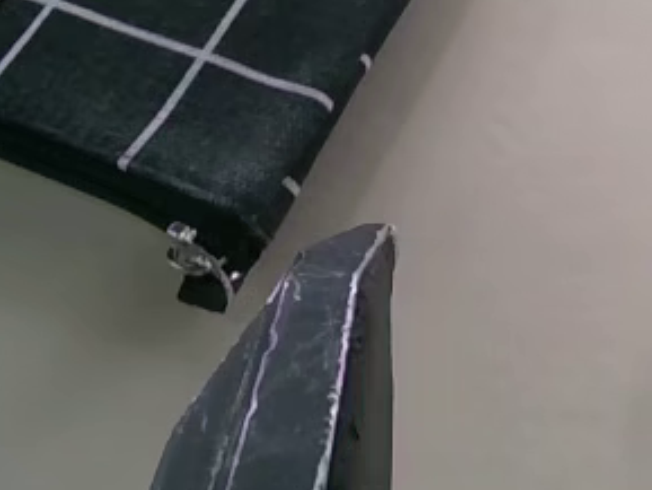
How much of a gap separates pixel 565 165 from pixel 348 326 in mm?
115

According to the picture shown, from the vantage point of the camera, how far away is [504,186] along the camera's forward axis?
6.94 inches

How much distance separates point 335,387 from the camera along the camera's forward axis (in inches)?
2.60

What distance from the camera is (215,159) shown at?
0.175 meters

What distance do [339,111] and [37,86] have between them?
2.45 inches

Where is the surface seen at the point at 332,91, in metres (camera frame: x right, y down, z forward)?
(0.002, -0.032, 0.183)

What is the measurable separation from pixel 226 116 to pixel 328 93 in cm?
2.1

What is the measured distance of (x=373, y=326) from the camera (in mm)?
76

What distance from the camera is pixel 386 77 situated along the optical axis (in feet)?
0.653

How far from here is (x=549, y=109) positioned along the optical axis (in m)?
0.184

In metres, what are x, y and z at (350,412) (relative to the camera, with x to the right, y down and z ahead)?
(0.002, 0.012, 0.065)

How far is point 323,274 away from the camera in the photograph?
7.8 cm

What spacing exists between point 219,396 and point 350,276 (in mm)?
15

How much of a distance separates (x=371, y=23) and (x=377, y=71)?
0.045 feet

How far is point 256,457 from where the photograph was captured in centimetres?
6.3

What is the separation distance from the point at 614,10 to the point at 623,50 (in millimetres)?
13

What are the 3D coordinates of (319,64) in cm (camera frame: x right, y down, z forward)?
(-0.1, -3.7, 18.5)

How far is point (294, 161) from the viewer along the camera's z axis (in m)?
0.176
